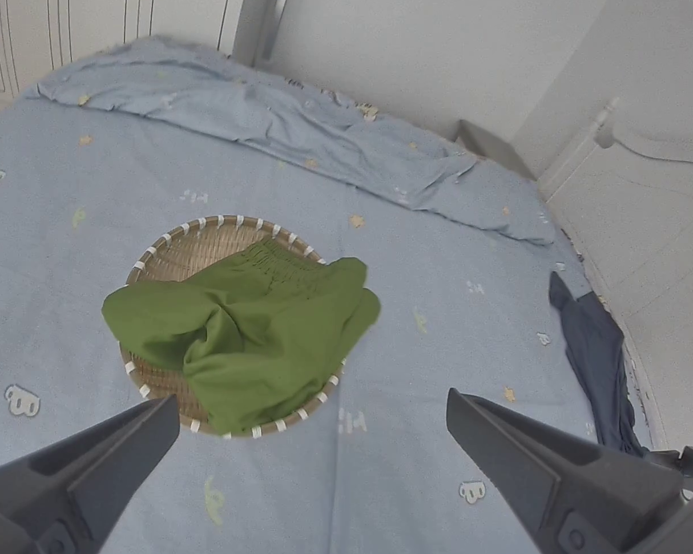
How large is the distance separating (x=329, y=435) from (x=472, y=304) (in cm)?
41.4

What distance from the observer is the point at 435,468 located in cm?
38.0

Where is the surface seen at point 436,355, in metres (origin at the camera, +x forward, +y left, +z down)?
(0.496, -0.156, 0.135)

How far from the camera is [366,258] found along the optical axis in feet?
1.831

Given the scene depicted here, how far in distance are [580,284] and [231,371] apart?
1169 mm

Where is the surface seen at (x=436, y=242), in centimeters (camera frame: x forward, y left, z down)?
(69.0, -21.4, -8.1)

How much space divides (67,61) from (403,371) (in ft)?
5.449

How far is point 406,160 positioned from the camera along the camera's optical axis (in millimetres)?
759

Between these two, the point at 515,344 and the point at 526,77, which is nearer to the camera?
the point at 515,344

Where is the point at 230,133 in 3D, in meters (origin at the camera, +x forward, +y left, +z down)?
(0.588, 0.258, -0.323)

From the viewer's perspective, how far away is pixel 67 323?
276 mm

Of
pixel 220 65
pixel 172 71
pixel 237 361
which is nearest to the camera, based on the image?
pixel 237 361

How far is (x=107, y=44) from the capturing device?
71.8cm

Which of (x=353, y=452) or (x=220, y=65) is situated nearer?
(x=353, y=452)

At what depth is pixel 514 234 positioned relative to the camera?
0.864 meters

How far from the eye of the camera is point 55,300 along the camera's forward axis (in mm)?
279

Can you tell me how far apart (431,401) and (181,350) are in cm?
36.6

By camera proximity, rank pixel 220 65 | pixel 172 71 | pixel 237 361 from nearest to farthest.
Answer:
pixel 237 361 → pixel 172 71 → pixel 220 65

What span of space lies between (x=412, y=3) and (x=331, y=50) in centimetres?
47.2

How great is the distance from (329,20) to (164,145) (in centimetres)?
120.1

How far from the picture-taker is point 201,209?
46.5cm

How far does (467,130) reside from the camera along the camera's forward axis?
147.7 centimetres

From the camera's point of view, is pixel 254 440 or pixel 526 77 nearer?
pixel 254 440
